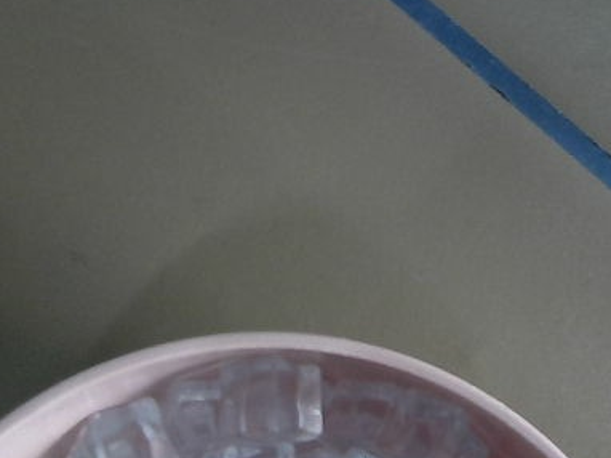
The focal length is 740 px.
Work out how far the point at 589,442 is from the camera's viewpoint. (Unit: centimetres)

Approximately 26.8cm.

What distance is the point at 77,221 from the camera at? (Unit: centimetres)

Close to 28.4cm.

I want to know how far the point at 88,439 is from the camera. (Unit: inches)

8.5in.

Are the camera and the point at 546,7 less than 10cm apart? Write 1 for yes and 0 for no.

0

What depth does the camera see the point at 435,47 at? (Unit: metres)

0.281m from the camera.

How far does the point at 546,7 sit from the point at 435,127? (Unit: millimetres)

I'd say 65mm.

